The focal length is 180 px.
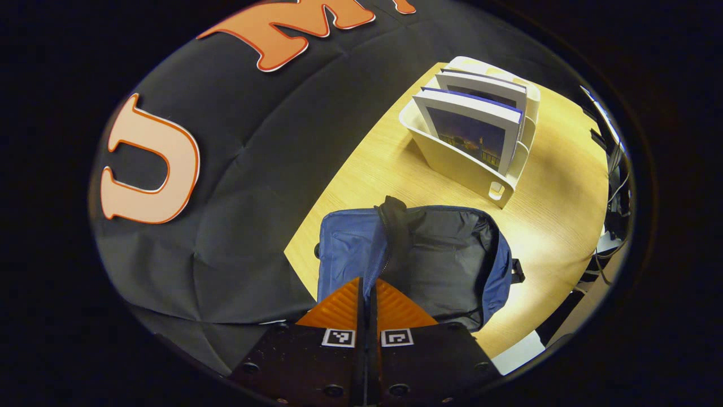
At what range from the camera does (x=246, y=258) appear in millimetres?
454

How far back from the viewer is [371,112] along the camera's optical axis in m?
0.506

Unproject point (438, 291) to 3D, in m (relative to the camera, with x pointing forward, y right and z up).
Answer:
(0.320, 0.167, -0.208)

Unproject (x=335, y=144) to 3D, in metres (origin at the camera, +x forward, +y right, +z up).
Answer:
(0.485, -0.072, 0.200)

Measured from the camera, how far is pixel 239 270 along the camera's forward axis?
43.7 centimetres

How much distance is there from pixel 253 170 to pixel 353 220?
259 millimetres

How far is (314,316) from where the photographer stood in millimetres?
83

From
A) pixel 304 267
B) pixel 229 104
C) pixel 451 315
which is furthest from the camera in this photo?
pixel 304 267

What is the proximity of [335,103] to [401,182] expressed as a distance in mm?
295

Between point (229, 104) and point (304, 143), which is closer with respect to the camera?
point (229, 104)

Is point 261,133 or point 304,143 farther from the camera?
point 304,143

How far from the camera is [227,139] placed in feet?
0.827

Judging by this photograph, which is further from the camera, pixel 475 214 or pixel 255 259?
pixel 255 259

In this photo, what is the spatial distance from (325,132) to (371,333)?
0.469 m

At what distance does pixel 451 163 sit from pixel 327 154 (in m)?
0.330

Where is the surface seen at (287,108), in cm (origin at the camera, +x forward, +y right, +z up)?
(30.1, -15.1, 22.9)

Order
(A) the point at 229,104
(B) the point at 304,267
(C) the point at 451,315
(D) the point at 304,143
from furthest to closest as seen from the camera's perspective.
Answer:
1. (B) the point at 304,267
2. (D) the point at 304,143
3. (C) the point at 451,315
4. (A) the point at 229,104

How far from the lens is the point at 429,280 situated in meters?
0.338

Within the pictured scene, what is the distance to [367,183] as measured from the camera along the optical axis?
1.716 feet

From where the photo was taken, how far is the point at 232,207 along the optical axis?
1.153 feet

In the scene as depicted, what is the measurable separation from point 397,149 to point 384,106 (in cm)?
20.0

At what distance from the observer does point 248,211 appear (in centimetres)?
39.7

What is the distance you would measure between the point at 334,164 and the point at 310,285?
0.457 meters
